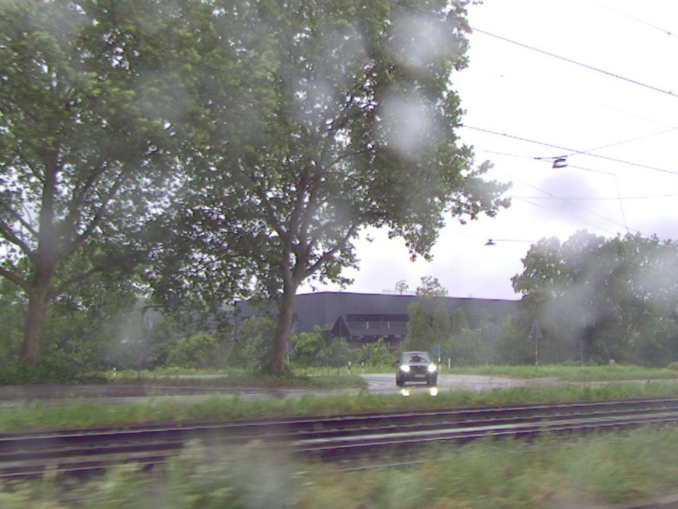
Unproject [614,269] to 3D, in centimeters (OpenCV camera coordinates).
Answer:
(2408, 137, 6840)

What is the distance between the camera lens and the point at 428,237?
4118 cm

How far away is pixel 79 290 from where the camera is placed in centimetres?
3335

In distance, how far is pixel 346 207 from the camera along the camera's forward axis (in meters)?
31.8

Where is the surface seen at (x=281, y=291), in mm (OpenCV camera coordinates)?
(-2552, 1564, 33116)

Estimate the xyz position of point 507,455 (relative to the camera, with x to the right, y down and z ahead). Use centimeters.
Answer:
(162, 187, 731)

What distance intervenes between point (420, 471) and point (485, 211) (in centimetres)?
2549

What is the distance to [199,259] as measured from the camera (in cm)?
3822

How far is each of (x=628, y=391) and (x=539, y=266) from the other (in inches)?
1901

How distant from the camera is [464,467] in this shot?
6434 millimetres

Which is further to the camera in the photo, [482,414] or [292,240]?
[292,240]

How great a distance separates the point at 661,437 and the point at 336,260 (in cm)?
3421

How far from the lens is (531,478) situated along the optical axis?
624 cm

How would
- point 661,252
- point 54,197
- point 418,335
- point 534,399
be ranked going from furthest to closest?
point 418,335 > point 661,252 > point 54,197 > point 534,399

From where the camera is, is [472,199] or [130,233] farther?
[130,233]

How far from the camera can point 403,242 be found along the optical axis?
4067cm

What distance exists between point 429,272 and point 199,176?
4320cm

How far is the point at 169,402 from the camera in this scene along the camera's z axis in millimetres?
12768

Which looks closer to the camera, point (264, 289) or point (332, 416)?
point (332, 416)

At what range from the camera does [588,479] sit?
20.9ft

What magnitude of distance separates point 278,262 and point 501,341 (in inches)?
1608

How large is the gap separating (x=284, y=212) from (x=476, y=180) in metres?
11.4

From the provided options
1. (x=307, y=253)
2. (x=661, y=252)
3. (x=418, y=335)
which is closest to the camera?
(x=307, y=253)
